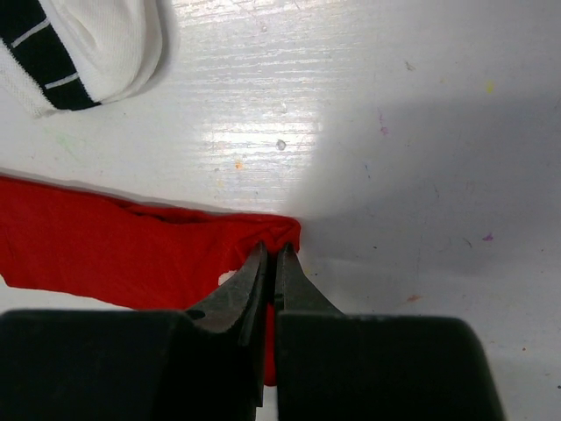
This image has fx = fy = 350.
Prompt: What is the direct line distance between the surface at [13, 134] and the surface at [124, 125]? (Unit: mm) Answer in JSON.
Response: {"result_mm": 71}

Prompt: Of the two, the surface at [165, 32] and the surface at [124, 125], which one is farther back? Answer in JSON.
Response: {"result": "surface at [124, 125]"}

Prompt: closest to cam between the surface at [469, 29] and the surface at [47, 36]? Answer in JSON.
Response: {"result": "surface at [469, 29]"}

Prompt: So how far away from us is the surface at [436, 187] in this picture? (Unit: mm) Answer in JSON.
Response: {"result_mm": 120}

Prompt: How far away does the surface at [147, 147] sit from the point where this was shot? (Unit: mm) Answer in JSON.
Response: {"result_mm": 149}

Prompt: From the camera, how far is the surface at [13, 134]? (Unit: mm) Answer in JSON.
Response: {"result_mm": 169}

